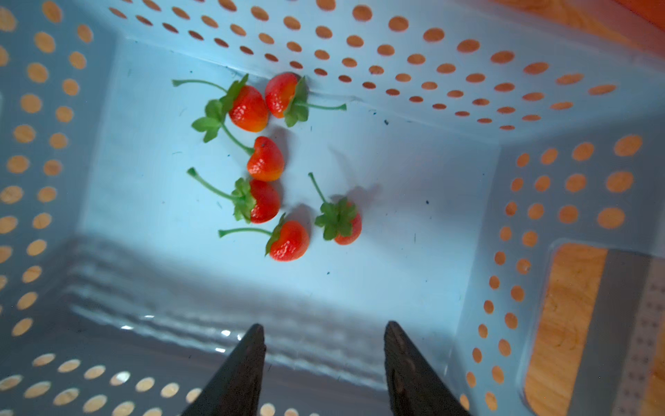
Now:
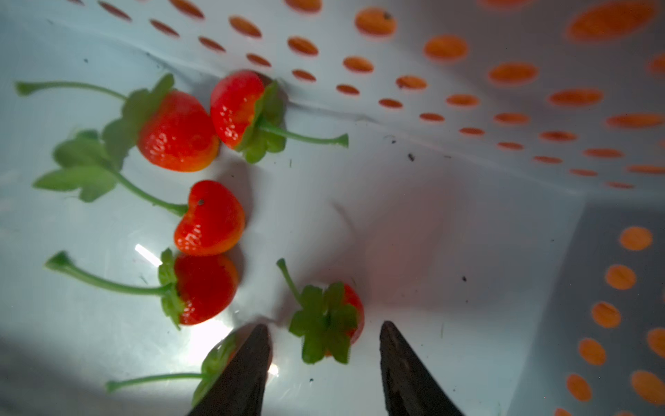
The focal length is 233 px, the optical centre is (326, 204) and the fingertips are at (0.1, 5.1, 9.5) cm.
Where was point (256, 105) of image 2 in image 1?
[293, 90]
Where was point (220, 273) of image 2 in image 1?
[271, 192]
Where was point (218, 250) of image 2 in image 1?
[271, 177]
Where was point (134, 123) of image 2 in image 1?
[232, 98]
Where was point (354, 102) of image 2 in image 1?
[348, 88]
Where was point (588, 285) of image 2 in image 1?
[503, 196]
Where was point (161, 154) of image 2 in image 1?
[242, 118]
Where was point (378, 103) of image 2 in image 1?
[362, 86]
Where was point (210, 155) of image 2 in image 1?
[265, 122]
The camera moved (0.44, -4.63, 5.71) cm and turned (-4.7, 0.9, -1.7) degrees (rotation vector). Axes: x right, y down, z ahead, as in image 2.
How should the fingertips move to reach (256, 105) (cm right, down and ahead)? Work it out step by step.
In image 1: (293, 90)
Lens distortion: small, but non-square pixels can throw off triangulation
Depth by eye ≈ 8.5 cm
Right of the camera ≈ -2.6 cm
Down from the camera ≈ -3.3 cm
Offset = (right, down, depth) - fingertips = (-2.6, -3.3, 8.5) - (0.1, 5.1, 9.5) = (-2.7, -8.4, -1.0) cm
Between the fingers? no
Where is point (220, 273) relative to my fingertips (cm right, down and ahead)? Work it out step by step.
In image 1: (271, 192)
Lens distortion: small
Without the rotation = (271, 192) rotated by (4.7, -0.9, 1.7) degrees = (267, 171)
Disparity in y = 171 - 273 = -102 px
Pixels from centre = 171 - 204 = -33 px
Depth = (focal length * move down - pixels from centre * move ahead) / disparity = (233 * (-4.63) - (-33) * 5.71) / (-102) = (-1078.79 - (-188.43)) / (-102) = -890.36 / (-102) = 8.7 cm
Right of the camera ≈ -4.0 cm
Down from the camera ≈ 2.4 cm
Offset = (right, down, depth) - fingertips = (-4.0, 2.4, 8.7) - (0.1, 5.1, 9.5) = (-4.1, -2.7, -0.8) cm
Between the fingers? no
